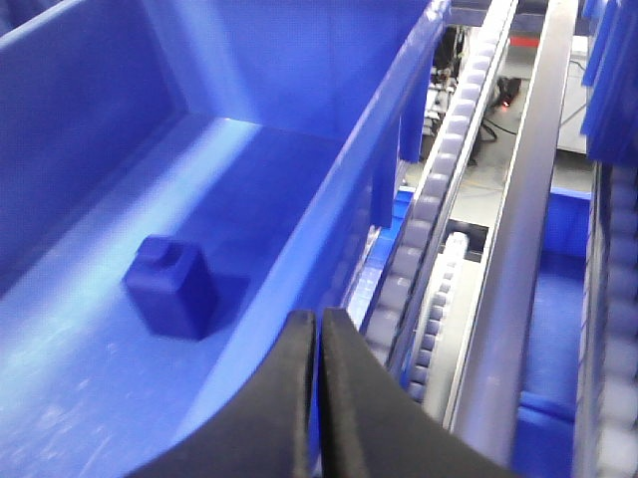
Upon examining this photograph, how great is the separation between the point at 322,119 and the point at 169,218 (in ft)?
0.632

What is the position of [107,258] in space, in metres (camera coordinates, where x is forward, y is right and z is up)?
(0.451, -0.194, -0.032)

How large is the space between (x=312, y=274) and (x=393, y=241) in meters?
0.235

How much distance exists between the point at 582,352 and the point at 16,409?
0.413 m

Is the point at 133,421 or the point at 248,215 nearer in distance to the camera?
the point at 133,421

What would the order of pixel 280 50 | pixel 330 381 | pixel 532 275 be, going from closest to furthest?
pixel 330 381 < pixel 532 275 < pixel 280 50

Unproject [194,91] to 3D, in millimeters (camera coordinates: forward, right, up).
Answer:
(585, -149, 157)

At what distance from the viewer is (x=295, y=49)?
495 mm

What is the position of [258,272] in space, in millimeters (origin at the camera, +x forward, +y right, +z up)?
(426, -54, -43)

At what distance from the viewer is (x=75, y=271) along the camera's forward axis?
44.2 centimetres

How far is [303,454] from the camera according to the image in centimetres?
6.3

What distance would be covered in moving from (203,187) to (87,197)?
0.118 metres

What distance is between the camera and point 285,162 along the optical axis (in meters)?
0.536

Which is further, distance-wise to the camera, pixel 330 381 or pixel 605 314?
pixel 605 314

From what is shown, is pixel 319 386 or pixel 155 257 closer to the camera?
pixel 319 386

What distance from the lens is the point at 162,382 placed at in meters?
0.355

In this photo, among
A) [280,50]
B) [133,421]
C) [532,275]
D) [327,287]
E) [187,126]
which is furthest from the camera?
[187,126]

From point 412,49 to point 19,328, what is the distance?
1.239 feet

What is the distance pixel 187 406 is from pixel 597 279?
1.126 ft

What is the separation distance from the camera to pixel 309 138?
0.561 m

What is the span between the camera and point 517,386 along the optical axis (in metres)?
0.315

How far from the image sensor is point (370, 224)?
397 mm

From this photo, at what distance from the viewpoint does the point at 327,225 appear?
0.244 m
